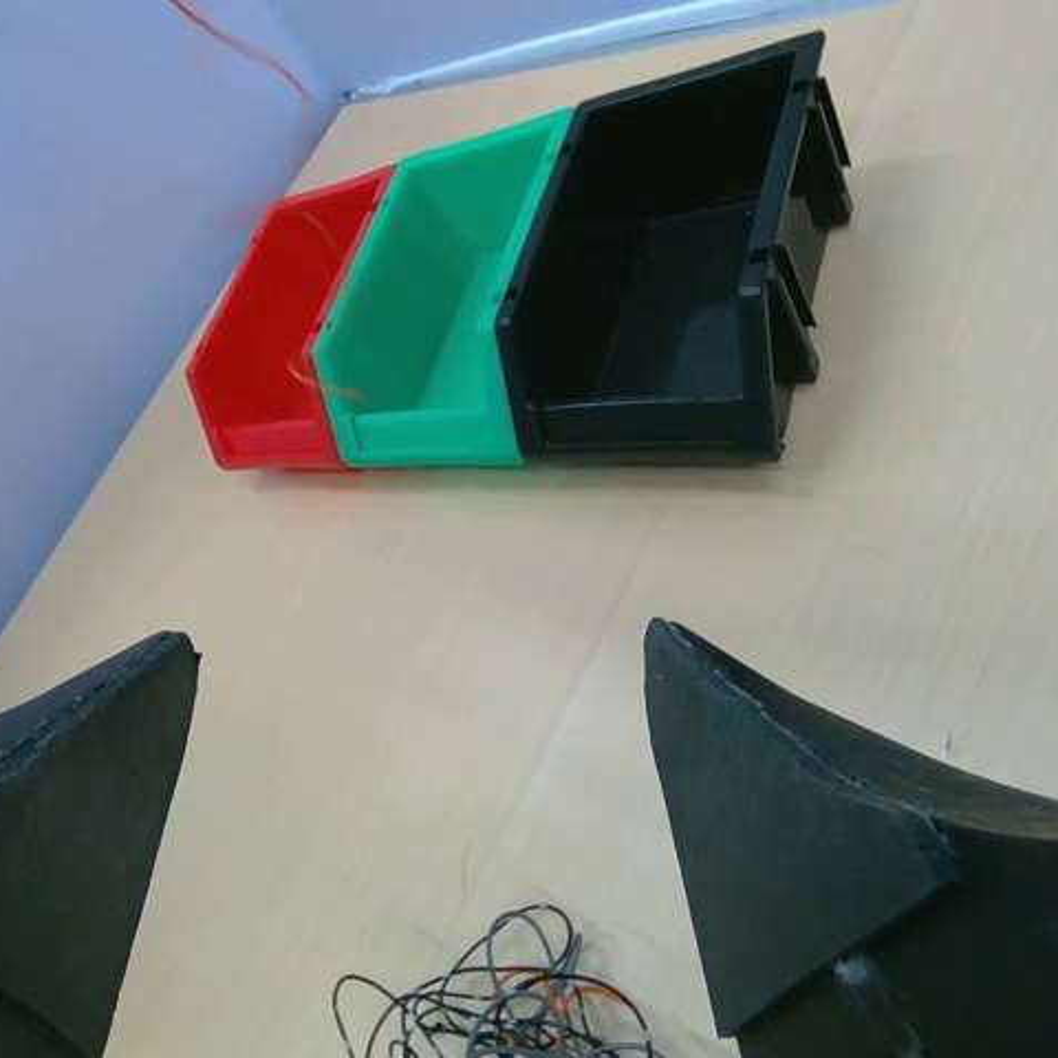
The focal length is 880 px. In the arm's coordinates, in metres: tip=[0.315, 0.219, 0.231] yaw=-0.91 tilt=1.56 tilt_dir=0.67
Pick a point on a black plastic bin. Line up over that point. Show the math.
Black plastic bin: at (655, 314)
Spot straight below the gripper: (779, 918)
Gap right in the image ≈ 0.014 m (as if seen from straight overhead; perspective puts the point's pixel left of the landing spot)
Gap up in the image ≈ 0.280 m
Image right, in the arm's axes = (cos(yaw), sin(yaw)) = (cos(-0.91), sin(-0.91)) = (0.614, -0.790)
Image up, in the arm's axes = (-sin(yaw), cos(yaw)) = (0.790, 0.614)
Move = gap right × image right + gap up × image up = 0.014 × (0.614, -0.790) + 0.280 × (0.790, 0.614) = (0.230, 0.161) m
Target = tip + move = (0.315, 0.219) + (0.230, 0.161) = (0.545, 0.380) m
Distance to move = √(0.230² + 0.161²) = 0.281 m
Lined up to begin with (within 0.02 m)? 0.281 ≥ 0.02, so no
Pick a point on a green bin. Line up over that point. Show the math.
Green bin: at (406, 347)
Spot straight below the gripper: (779, 918)
Gap right in the image ≈ -0.121 m
Gap up in the image ≈ 0.320 m
Image right, in the arm's axes = (cos(yaw), sin(yaw)) = (cos(-0.91), sin(-0.91)) = (0.614, -0.790)
Image up, in the arm's axes = (-sin(yaw), cos(yaw)) = (0.790, 0.614)
Move = gap right × image right + gap up × image up = -0.121 × (0.614, -0.790) + 0.320 × (0.790, 0.614) = (0.179, 0.292) m
Target = tip + move = (0.315, 0.219) + (0.179, 0.292) = (0.494, 0.511) m
Distance to move = √(0.179² + 0.292²) = 0.342 m
Lined up to begin with (within 0.02 m)? 0.342 ≥ 0.02, so no
